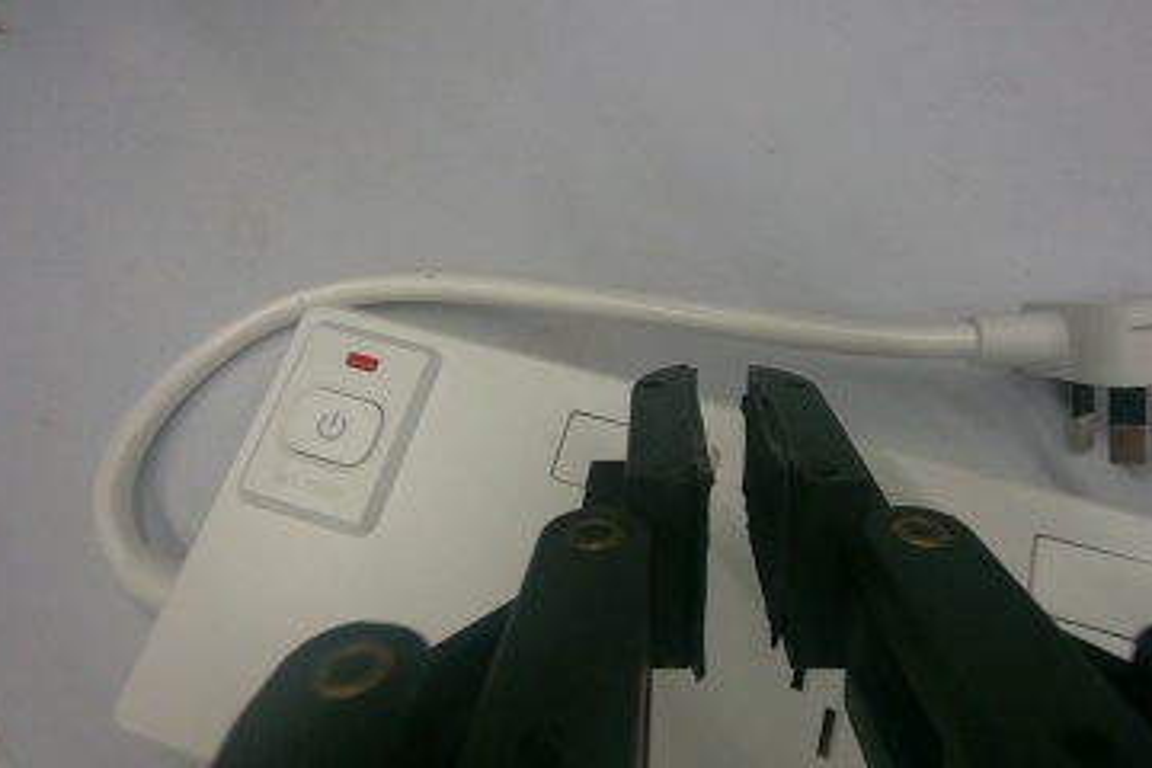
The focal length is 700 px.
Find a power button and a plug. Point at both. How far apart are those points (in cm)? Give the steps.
Power button: pixel (337, 420), depth ≈ 13.6 cm
Plug: pixel (1131, 344), depth ≈ 12.7 cm
Gap across the image ≈ 15.0 cm
Depth gap = 13.6 - 12.7 = 0.9 cm
Straight-line distance = √(gap across the image² + depth gap²) = √(15.0² + 0.9²) = 15.0 cm
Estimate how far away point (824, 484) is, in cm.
7.2
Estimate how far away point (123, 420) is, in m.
0.166
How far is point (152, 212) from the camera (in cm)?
18.5
